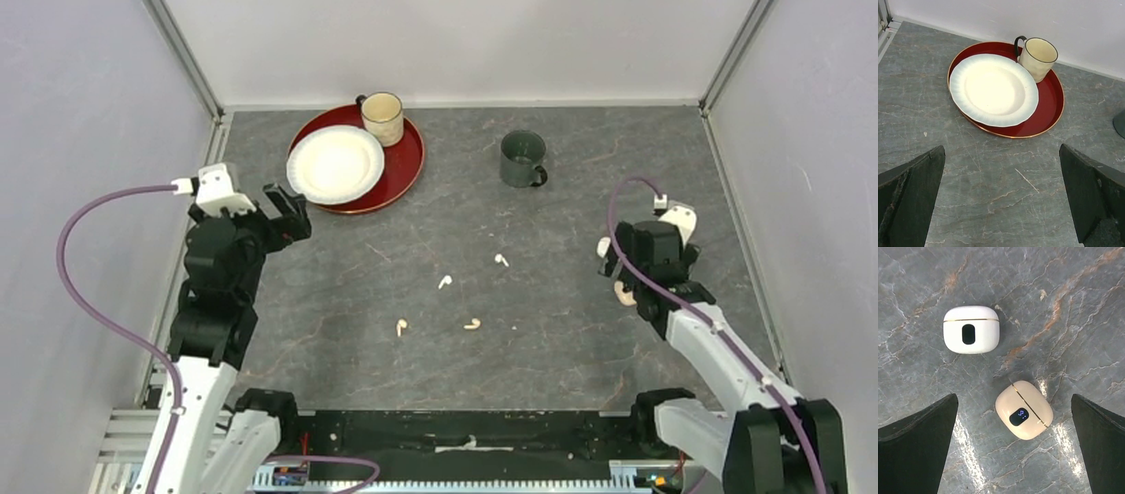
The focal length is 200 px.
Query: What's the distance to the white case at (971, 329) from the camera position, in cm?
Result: 18.7
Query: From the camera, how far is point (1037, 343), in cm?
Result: 20.4
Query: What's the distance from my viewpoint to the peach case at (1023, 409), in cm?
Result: 18.2
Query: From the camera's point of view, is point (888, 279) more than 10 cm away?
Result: yes
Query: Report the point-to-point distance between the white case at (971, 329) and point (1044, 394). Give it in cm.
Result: 9.6
